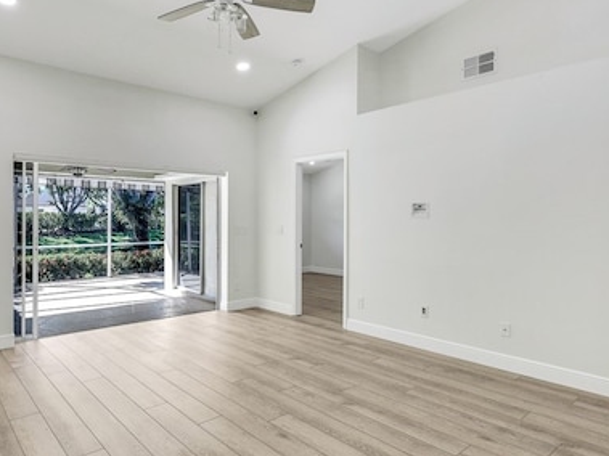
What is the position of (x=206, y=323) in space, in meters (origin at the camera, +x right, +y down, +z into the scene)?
(-1.34, 1.27, 5.40)

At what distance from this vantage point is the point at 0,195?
159 inches

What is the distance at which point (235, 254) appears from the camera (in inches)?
244

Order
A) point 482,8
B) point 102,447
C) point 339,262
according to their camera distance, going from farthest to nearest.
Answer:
point 339,262 > point 482,8 > point 102,447

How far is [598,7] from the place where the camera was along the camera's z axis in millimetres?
3895

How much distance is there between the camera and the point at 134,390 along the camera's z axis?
127 inches

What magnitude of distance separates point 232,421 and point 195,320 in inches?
117

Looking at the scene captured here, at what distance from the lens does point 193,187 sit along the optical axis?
7.16m

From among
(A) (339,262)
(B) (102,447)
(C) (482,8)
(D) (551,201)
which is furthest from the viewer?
(A) (339,262)

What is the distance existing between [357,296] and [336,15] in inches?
128

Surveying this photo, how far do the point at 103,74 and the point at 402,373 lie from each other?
465 cm

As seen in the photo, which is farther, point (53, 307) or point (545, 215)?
point (53, 307)

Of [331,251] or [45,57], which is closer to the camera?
[45,57]

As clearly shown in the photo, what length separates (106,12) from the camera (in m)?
3.68

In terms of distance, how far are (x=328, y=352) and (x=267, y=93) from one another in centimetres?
370

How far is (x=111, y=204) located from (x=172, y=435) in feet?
26.9

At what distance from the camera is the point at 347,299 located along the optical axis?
5320 mm

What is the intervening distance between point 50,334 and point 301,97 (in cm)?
445

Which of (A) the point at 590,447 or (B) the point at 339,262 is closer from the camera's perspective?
(A) the point at 590,447

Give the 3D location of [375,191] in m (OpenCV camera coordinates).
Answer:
(0.81, -0.44, 5.01)

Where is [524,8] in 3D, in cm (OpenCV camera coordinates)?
(216, -219, 428)

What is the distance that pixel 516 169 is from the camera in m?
3.97

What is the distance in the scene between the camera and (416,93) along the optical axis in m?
5.04
